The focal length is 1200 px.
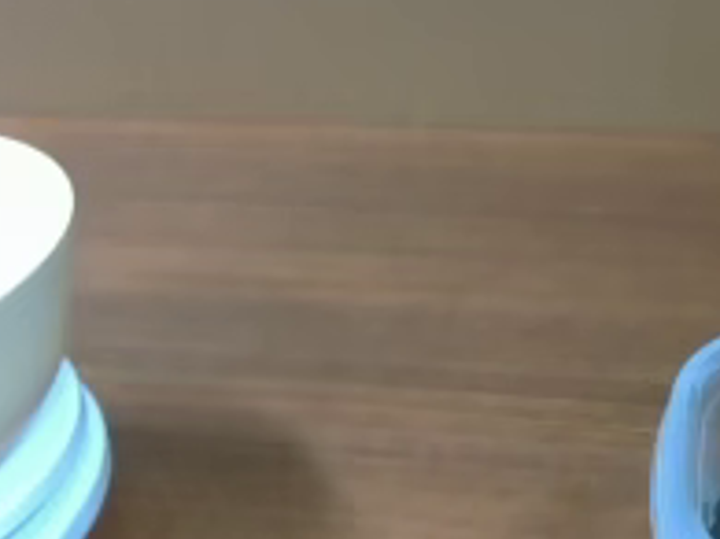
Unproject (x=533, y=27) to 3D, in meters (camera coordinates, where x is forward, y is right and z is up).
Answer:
(0.608, 0.091, 0.125)

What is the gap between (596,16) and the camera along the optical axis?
0.595 meters

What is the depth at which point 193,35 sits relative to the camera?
0.662 meters

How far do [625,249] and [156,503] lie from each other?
0.224m

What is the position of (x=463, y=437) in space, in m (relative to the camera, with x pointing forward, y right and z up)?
(0.417, 0.037, -0.057)

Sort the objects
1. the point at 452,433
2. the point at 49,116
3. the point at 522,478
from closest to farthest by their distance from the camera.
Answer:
the point at 522,478 < the point at 452,433 < the point at 49,116

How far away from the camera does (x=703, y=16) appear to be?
1.903 feet

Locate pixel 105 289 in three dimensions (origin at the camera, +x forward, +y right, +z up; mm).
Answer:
(529, -102, -7)

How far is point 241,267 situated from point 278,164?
106 mm

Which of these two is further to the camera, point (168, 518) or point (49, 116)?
point (49, 116)

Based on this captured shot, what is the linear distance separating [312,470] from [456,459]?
4.7 centimetres

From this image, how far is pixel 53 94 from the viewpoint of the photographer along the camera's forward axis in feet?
2.311

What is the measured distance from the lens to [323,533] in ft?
1.263

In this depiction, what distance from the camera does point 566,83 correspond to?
0.619m

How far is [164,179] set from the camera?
24.36 inches

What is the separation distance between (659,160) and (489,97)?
102 mm

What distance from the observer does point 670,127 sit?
2.018 ft

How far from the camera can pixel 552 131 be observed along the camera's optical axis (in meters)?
0.626

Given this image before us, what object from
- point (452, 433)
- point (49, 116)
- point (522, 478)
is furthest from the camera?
point (49, 116)

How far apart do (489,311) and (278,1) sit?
0.242 metres

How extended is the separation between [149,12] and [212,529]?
0.353m

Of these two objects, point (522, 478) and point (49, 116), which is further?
point (49, 116)
